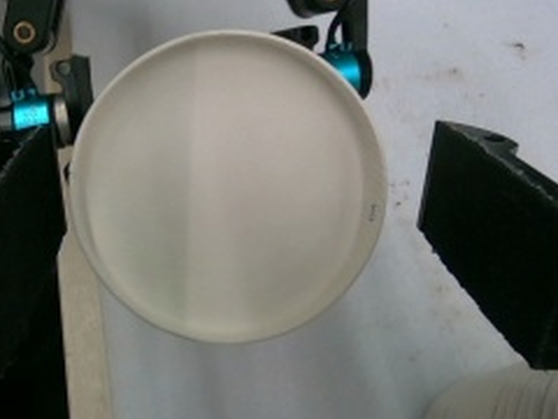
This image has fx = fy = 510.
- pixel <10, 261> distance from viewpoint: 2.8 inches
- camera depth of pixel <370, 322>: 8.7 inches
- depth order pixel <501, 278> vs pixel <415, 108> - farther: Pixel <415, 108>
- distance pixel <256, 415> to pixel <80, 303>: 3.3 inches
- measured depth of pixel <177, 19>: 11.3 inches
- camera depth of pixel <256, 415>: 7.7 inches
